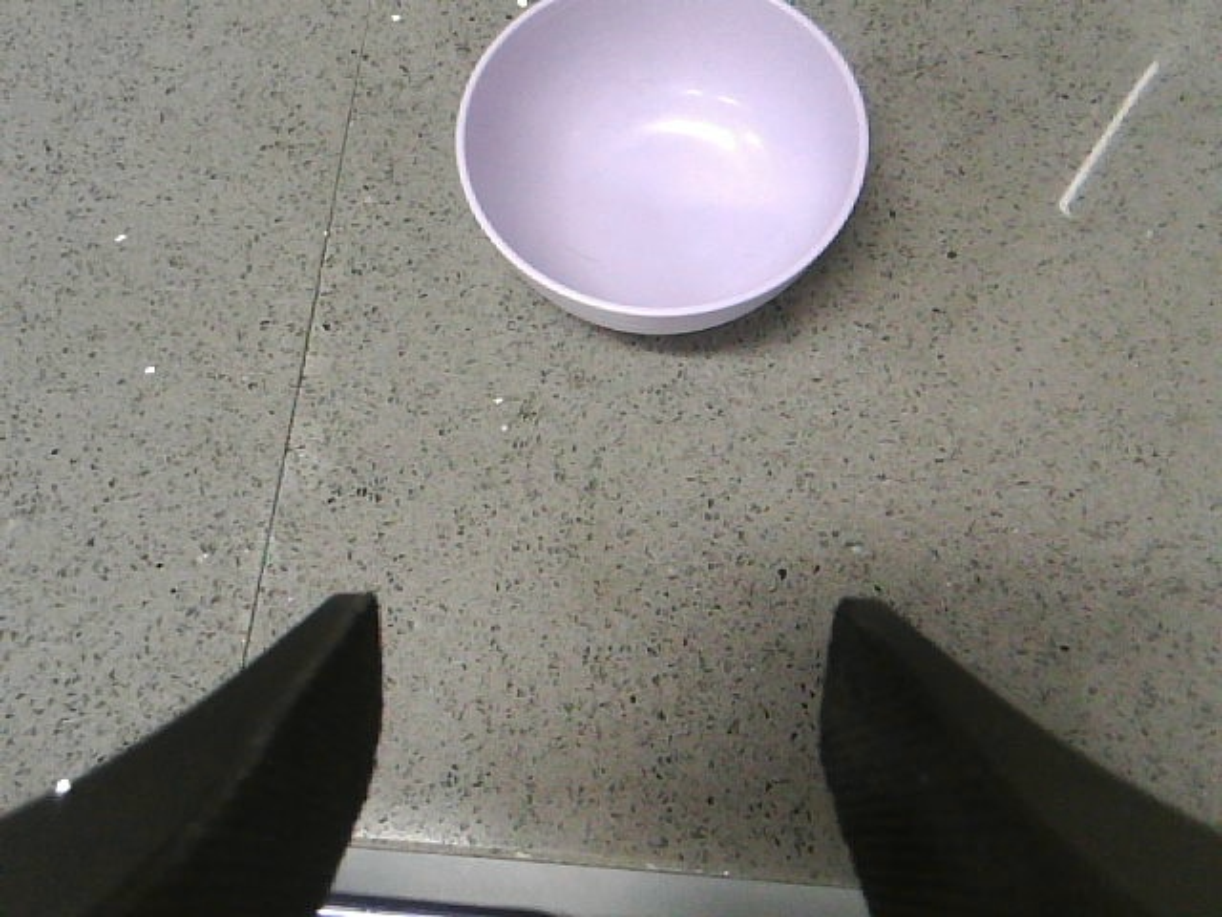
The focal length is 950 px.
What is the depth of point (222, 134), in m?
0.386
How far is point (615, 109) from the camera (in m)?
0.358
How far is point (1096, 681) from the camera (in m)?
0.305
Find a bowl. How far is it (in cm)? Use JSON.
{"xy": [663, 153], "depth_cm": 36.1}
